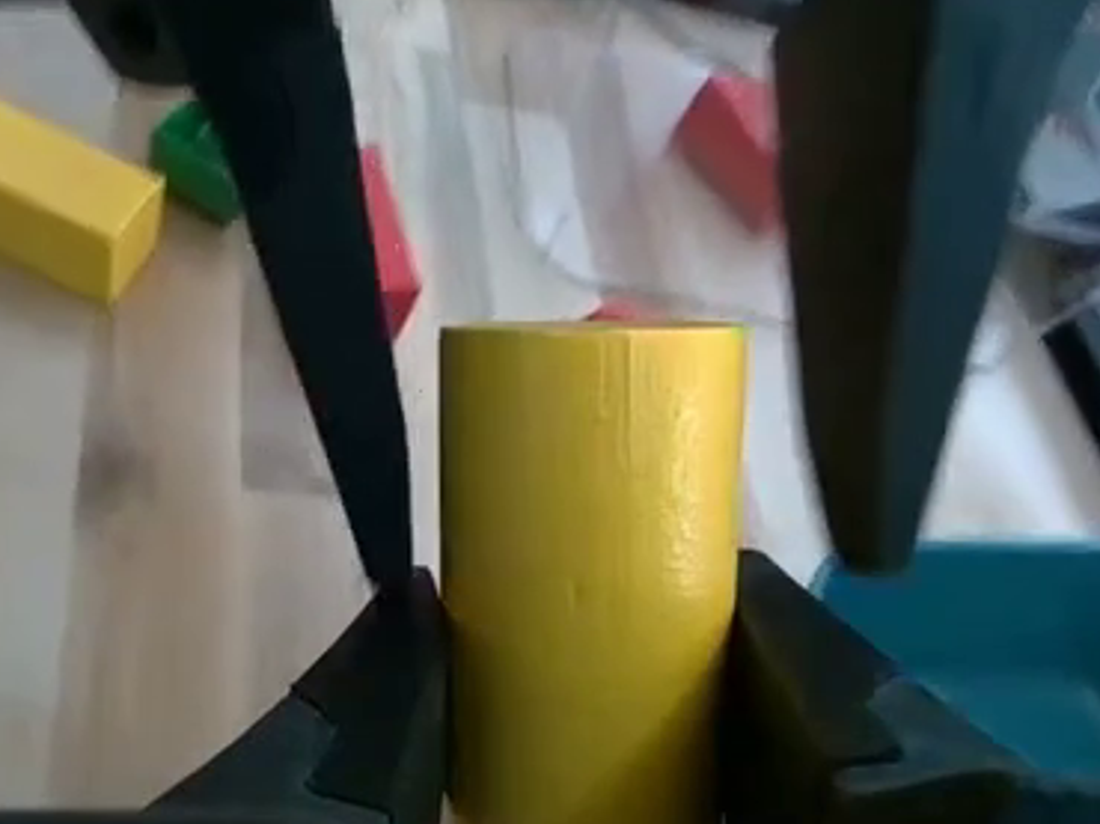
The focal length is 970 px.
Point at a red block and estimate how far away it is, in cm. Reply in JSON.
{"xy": [729, 123], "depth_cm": 39.4}
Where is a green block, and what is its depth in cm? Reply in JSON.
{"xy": [188, 159], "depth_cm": 30.4}
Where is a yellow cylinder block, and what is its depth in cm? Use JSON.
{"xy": [590, 406], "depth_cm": 8.3}
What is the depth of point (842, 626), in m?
0.086
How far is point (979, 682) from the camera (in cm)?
31.8
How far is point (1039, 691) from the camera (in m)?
0.324
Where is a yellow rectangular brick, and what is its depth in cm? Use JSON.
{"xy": [28, 191], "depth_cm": 26.7}
